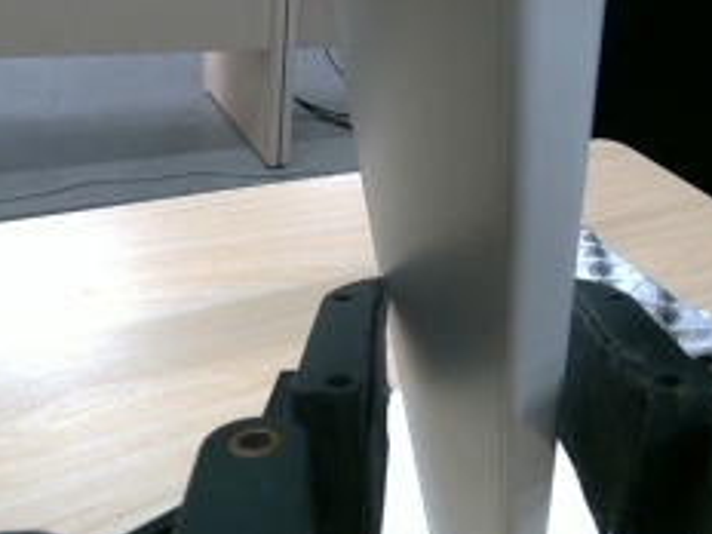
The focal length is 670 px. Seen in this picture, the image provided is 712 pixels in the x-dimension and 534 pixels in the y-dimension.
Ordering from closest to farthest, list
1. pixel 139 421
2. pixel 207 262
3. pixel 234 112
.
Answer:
pixel 139 421 → pixel 207 262 → pixel 234 112

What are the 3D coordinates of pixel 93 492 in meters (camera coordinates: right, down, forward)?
(-0.106, 0.092, 0.280)

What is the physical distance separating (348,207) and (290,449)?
42.2cm

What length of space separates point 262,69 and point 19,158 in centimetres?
67.4

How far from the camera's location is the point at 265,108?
6.108 feet

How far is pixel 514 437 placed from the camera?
0.081 metres

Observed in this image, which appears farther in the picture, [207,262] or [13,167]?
[13,167]

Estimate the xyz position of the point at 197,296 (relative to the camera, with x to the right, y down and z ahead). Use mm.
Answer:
(-88, 17, 388)

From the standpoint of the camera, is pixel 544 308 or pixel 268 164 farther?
pixel 268 164

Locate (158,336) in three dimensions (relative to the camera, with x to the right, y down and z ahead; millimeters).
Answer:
(-102, 36, 358)

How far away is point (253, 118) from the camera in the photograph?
1.961 metres

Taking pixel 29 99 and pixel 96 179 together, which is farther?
pixel 29 99

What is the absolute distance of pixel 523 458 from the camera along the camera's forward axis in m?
0.083

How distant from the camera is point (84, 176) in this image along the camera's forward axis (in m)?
1.799

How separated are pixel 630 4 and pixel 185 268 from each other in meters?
1.214

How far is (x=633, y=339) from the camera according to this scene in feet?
0.271

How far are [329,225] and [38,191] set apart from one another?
1.463 meters

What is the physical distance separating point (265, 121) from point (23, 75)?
925 millimetres

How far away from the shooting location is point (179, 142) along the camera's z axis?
2010mm

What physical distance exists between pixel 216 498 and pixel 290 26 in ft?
5.605

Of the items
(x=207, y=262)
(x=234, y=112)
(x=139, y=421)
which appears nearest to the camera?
(x=139, y=421)

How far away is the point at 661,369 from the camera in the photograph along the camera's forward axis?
0.074m

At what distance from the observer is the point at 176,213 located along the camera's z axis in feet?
1.498
